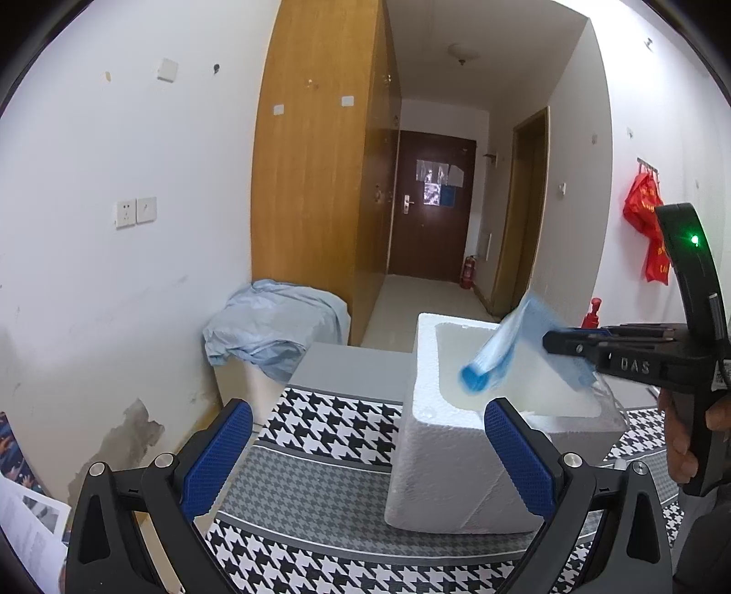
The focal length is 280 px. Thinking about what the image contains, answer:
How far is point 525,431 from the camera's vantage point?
3.15 inches

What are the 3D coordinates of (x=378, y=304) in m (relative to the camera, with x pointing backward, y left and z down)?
(-2.845, -0.114, -0.127)

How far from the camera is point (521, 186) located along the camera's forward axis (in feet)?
7.37

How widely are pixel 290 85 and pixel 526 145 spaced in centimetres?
225.1

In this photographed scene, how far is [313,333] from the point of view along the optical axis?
1.14 metres

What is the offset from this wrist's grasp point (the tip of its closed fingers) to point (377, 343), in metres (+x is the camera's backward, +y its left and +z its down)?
(-1.992, -0.071, 0.163)

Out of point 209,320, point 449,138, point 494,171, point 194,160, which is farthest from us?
point 449,138

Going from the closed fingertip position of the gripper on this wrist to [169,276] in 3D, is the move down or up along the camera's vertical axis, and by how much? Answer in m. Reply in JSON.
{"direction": "up", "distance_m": 0.187}

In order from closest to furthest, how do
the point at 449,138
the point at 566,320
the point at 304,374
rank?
the point at 304,374
the point at 566,320
the point at 449,138

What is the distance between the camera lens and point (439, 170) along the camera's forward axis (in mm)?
3312

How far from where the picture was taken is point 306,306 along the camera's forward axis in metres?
1.29

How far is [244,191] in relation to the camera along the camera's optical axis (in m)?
1.24

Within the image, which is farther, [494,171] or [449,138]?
[449,138]

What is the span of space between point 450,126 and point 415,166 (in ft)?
2.62

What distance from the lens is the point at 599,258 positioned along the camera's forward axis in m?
1.07

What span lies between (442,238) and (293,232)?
2774mm

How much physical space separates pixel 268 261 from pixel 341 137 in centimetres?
75.7

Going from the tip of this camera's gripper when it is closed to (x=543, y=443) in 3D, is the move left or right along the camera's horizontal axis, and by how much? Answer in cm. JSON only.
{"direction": "right", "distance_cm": 5.7}

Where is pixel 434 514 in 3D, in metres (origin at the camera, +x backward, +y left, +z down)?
(-0.194, -0.058, 0.170)

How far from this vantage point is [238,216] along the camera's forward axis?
4.076ft

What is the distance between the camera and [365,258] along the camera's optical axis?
68.84 inches

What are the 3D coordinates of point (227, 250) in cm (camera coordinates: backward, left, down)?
(-121.3, 67.6, -32.6)

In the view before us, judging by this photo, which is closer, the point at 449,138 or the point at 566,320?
the point at 566,320

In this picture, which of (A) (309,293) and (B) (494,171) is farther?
(B) (494,171)

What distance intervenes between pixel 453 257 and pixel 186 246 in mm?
3458

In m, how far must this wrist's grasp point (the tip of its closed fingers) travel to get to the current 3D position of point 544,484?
0.09

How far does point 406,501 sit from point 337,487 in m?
0.11
